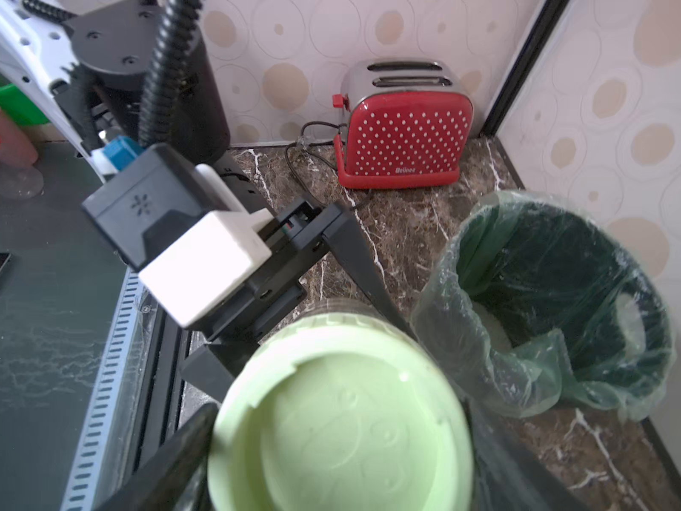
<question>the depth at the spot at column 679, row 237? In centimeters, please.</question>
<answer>42.4 centimeters</answer>
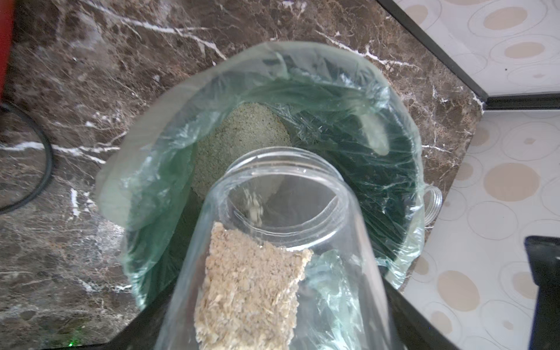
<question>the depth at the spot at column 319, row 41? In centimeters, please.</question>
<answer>35.1 centimeters</answer>
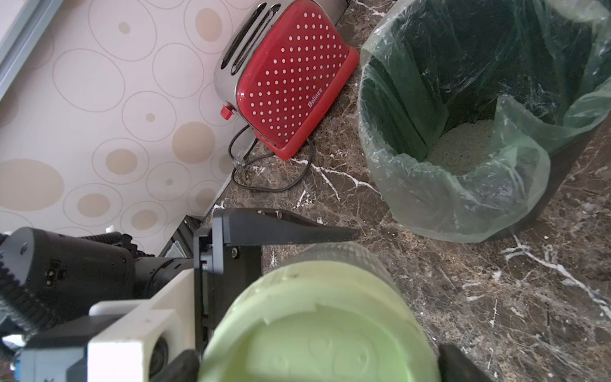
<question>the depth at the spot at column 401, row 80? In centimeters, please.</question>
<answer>31.2 centimeters</answer>
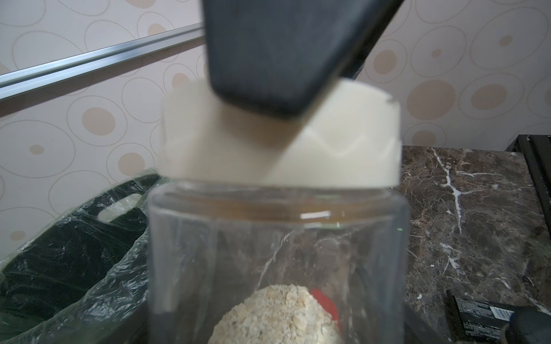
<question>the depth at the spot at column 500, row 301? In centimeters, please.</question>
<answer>26.2 centimeters</answer>
